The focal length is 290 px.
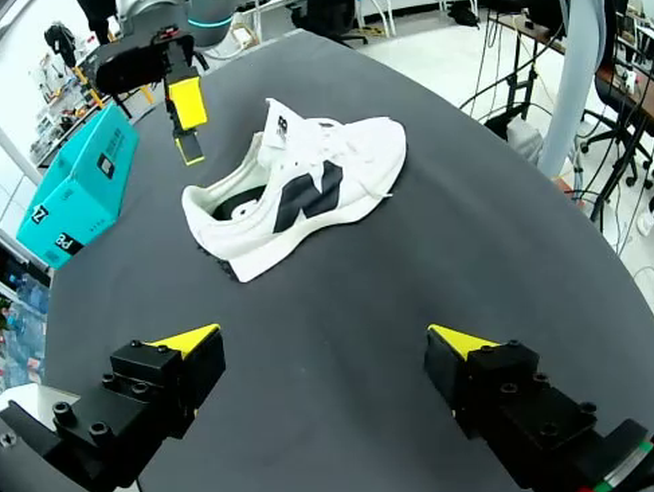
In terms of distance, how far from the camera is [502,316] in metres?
0.236

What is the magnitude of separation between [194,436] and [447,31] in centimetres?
357.6

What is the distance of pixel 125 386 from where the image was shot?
0.056 metres

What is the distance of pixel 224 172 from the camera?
1.500ft

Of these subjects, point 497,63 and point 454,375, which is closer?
point 454,375

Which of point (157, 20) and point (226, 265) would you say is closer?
point (157, 20)

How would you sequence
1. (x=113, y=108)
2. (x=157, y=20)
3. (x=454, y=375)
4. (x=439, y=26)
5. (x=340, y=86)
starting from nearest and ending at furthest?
(x=454, y=375) < (x=157, y=20) < (x=340, y=86) < (x=113, y=108) < (x=439, y=26)

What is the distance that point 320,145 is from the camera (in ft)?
0.945

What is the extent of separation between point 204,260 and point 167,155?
1.197 feet

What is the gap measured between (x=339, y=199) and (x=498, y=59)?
2561mm

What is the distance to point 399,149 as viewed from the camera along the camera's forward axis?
32.0cm

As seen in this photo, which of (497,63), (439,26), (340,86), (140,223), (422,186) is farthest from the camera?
(439,26)

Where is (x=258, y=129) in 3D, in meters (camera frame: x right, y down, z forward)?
(-0.133, -0.223, 0.504)

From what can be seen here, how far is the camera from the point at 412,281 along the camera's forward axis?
0.925 ft

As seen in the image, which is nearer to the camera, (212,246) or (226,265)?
(212,246)

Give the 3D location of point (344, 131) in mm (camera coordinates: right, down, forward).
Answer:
(21, -137, 320)

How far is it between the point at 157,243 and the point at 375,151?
368 millimetres

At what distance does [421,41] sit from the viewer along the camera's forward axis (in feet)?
7.184

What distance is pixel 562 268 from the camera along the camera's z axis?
236 mm

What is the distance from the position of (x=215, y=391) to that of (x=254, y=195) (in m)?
0.228

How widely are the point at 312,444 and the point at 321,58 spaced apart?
797 millimetres

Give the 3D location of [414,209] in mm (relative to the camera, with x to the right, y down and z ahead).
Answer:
(104, -43, 326)

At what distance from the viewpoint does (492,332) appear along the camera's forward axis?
23.2 cm
